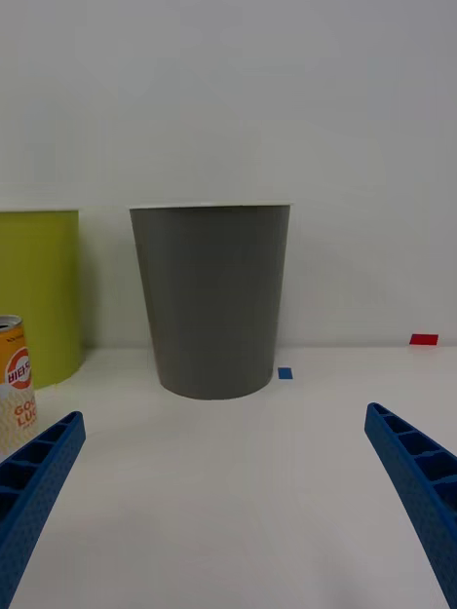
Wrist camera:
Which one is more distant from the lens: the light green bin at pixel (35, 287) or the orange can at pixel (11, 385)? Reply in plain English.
The light green bin is more distant.

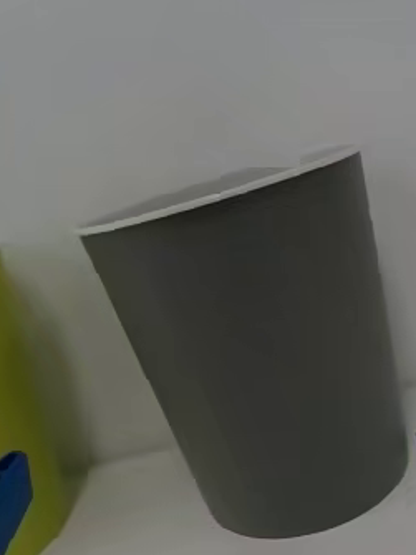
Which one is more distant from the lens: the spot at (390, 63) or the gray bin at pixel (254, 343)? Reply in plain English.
The spot at (390, 63) is more distant.

